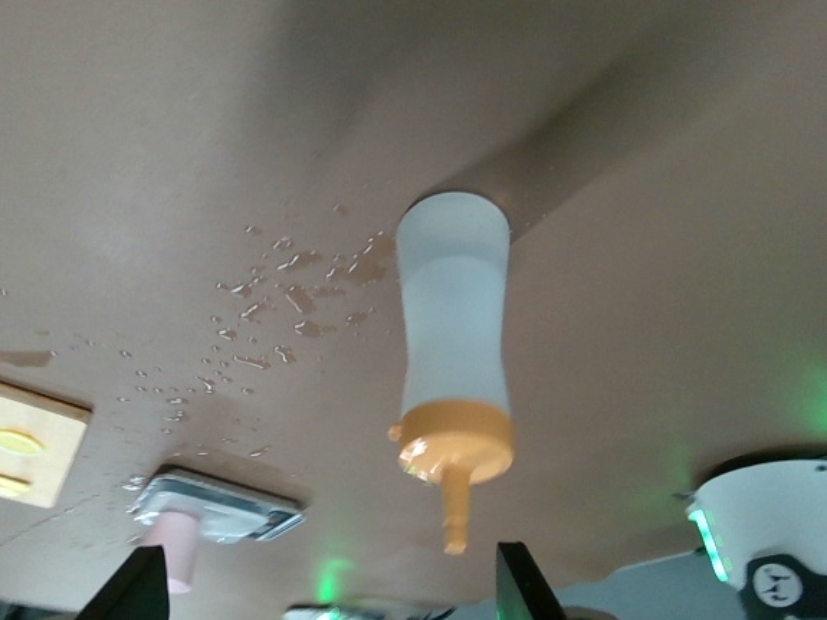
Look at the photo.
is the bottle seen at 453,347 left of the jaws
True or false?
False

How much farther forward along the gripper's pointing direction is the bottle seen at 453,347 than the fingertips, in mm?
~119 millimetres

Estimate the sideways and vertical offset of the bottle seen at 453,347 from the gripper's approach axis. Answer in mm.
Right by 54 millimetres, then up by 46 millimetres

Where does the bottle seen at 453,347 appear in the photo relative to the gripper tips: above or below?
Above

